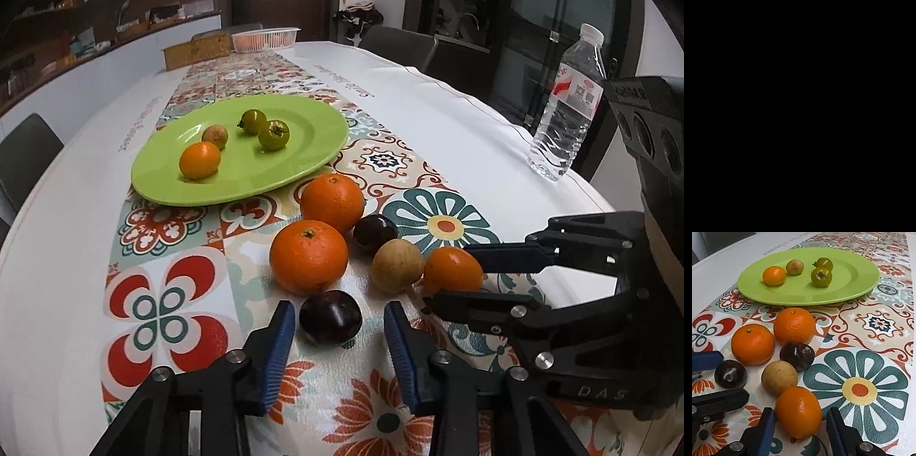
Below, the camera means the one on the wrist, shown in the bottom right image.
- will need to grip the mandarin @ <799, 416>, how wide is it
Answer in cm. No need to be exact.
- Around 3 centimetres across.
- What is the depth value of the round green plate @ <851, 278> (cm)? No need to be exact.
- I'd estimate 24 centimetres.
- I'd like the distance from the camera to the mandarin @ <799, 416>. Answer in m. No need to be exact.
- 0.11 metres, roughly.
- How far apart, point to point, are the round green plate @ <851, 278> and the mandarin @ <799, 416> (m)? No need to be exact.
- I get 0.22 metres.
